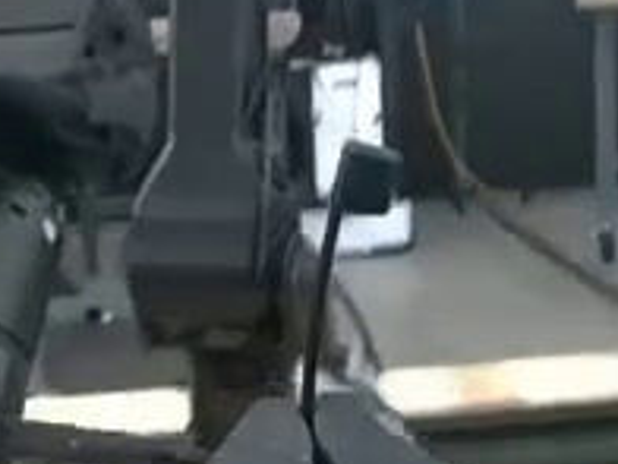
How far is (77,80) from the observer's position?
0.309 meters

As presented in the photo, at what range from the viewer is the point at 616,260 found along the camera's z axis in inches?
140.48

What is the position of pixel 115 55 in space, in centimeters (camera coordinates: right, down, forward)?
(-6.6, -5.9, 34.1)

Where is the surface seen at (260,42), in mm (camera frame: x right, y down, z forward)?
(-25, -91, 495)

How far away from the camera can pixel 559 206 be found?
4253 mm

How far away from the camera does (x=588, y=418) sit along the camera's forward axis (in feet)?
1.862

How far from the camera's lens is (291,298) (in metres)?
0.502

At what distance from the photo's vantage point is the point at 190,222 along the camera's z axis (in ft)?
1.526

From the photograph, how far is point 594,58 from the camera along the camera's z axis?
14.202ft

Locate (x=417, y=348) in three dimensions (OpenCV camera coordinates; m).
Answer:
(0.290, 0.321, 2.845)

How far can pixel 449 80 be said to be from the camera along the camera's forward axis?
4277 millimetres

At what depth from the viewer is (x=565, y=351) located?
2796 mm
